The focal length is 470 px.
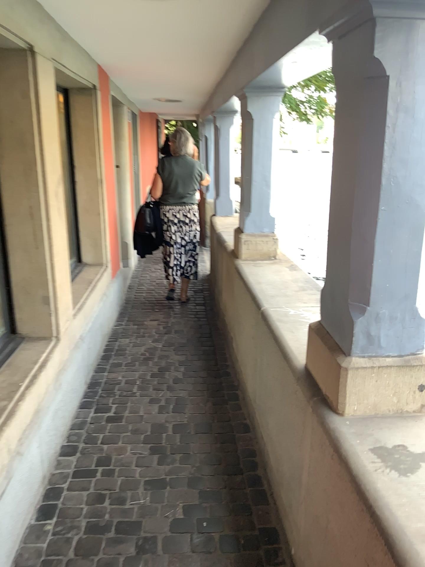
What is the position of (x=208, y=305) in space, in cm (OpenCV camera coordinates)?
(-3, 27, 450)

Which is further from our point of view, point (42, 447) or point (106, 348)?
point (106, 348)

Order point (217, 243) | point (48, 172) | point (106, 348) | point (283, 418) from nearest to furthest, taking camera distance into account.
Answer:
1. point (283, 418)
2. point (48, 172)
3. point (106, 348)
4. point (217, 243)

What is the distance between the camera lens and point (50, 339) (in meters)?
2.39

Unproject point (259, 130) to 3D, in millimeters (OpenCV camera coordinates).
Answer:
(305, -945, 3045)

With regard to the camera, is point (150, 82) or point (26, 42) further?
point (150, 82)

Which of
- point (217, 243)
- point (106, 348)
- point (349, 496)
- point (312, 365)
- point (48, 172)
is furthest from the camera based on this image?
point (217, 243)

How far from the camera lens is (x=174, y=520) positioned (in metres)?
1.91

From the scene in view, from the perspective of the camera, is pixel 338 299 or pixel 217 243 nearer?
pixel 338 299

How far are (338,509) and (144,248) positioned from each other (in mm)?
3535

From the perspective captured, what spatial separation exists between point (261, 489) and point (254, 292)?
98 cm

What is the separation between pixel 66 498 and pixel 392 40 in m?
2.05

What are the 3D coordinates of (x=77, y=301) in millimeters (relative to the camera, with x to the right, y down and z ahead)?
(-904, 161, 3182)

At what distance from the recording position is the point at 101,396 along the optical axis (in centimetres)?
285

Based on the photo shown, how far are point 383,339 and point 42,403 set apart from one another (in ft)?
5.15

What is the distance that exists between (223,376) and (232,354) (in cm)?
21

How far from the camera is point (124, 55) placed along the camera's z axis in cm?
331

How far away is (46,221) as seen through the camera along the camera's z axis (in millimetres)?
2311

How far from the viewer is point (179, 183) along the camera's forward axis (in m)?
4.31

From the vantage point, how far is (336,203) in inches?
52.0

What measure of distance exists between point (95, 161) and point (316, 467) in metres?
3.13

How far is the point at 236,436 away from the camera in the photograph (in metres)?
2.49

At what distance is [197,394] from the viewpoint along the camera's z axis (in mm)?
2908
